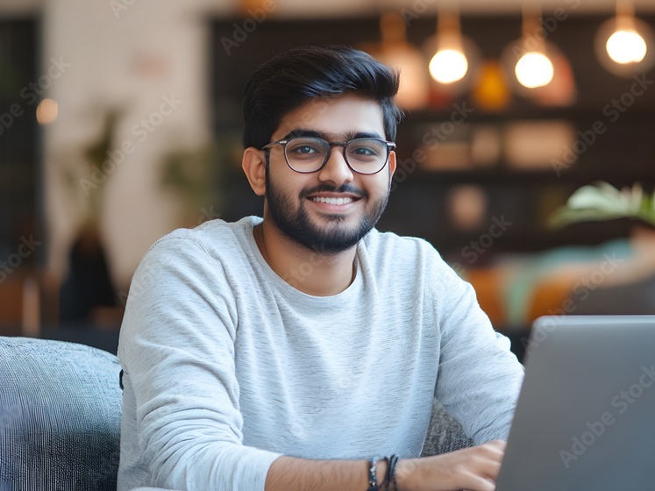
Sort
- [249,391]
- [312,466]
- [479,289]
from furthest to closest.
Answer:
1. [479,289]
2. [249,391]
3. [312,466]

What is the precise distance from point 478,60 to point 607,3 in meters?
0.89

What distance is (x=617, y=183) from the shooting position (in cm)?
554

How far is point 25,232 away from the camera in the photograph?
16.9ft

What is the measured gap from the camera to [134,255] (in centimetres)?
551

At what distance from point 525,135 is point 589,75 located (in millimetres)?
566

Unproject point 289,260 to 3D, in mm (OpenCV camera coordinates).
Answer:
(-64, 26, 1532)

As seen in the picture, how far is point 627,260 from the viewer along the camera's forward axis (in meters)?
5.27

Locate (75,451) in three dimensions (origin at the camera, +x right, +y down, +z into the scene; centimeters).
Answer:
(-39, 32, 141)

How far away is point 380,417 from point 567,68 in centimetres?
445

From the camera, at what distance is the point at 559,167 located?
5.50 metres

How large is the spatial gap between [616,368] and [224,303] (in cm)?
62

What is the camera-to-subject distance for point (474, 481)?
110 centimetres

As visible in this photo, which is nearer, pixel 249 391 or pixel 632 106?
pixel 249 391

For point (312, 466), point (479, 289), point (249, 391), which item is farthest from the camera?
point (479, 289)

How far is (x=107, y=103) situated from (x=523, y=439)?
4852mm

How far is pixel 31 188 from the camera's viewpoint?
5256 mm

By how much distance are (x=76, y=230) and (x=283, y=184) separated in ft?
13.6

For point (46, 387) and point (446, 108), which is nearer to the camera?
point (46, 387)

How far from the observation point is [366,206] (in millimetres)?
1519

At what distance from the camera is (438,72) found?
495cm

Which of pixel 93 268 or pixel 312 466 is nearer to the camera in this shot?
pixel 312 466

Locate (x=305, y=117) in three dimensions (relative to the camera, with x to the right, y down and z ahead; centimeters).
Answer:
(-4, -21, 150)
